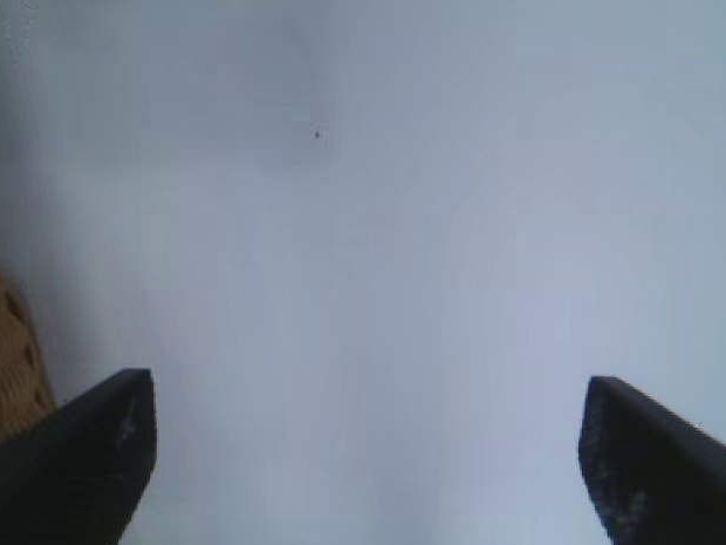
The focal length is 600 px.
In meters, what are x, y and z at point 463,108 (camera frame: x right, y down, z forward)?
(0.044, -0.073, 0.265)

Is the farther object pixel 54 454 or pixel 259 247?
pixel 259 247

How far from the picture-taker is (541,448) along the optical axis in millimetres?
300

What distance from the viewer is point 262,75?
260mm

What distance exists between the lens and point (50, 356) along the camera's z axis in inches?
11.23

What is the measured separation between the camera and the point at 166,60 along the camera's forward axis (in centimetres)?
25.8

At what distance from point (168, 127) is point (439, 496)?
219mm

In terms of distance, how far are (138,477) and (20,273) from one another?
0.201m

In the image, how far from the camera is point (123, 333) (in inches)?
11.16

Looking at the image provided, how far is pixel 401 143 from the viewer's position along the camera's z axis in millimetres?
267

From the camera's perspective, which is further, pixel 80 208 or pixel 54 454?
pixel 80 208

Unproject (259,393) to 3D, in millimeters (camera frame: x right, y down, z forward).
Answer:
(-50, 58, 291)

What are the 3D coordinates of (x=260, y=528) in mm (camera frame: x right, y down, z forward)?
(-51, 128, 307)

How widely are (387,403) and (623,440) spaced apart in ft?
0.636

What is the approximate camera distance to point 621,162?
0.272 metres

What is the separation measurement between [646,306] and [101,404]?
0.257m

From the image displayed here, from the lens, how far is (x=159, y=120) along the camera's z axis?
26.3 centimetres

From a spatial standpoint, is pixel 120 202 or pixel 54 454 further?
pixel 120 202

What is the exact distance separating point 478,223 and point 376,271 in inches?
2.05

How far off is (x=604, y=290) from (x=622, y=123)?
0.077m

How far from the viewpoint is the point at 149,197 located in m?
0.270
